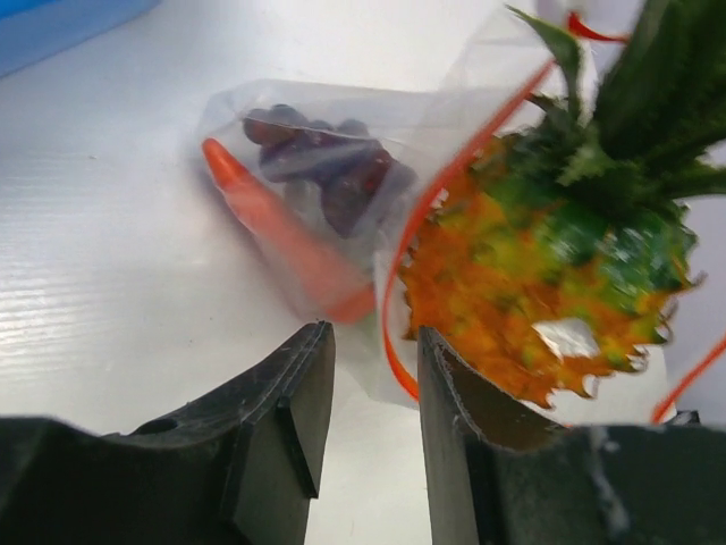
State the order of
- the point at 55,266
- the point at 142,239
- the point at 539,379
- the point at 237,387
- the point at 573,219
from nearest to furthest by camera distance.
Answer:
the point at 237,387, the point at 573,219, the point at 539,379, the point at 55,266, the point at 142,239

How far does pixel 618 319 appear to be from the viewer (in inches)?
5.72

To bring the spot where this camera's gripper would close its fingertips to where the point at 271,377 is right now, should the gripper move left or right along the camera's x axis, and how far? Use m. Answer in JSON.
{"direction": "left", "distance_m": 0.021}

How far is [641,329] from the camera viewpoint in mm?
149

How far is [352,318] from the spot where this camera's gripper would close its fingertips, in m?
0.188

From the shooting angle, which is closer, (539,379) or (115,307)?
(539,379)

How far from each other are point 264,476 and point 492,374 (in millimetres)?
118

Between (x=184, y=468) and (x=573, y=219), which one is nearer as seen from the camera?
(x=184, y=468)

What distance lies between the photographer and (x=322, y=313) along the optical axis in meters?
0.328

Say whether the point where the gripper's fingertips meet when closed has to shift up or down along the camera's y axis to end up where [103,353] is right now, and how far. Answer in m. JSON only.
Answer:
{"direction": "down", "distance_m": 0.023}

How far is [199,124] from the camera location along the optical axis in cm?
30.7

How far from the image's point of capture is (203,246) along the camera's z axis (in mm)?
301

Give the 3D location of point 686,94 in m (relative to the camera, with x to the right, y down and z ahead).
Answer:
(0.081, -0.044, 0.118)

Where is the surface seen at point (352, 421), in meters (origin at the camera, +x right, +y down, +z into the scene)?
(-0.007, 0.103, 0.338)

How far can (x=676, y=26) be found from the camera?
4.22 inches

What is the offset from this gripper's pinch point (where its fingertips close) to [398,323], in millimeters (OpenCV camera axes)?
(11, 2, 44)

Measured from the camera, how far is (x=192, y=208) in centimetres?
30.2

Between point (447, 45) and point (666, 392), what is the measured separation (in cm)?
55.0

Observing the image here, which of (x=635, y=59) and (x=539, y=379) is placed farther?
(x=539, y=379)

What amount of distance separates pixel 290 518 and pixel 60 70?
0.282 metres

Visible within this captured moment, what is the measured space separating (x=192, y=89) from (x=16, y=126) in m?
0.101

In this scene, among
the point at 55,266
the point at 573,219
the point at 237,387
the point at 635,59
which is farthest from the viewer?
the point at 55,266

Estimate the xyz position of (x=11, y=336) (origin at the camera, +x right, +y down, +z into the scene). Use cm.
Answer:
(-16.4, 3.0, 23.6)

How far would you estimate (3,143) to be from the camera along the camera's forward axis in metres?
0.251

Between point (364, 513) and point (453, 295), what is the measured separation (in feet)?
0.724

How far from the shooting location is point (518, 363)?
0.541ft

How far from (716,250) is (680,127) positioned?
65.3 centimetres
